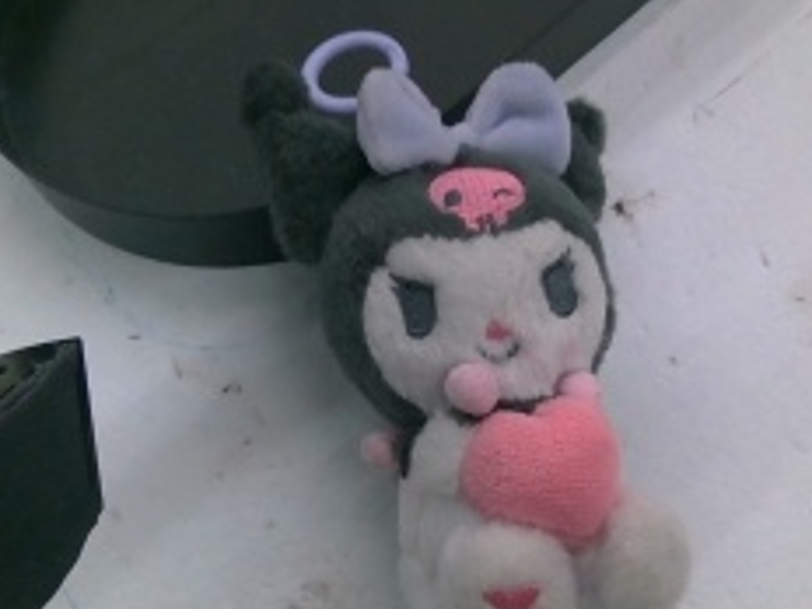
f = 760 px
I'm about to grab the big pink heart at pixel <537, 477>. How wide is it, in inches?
Just about 1.1 inches.

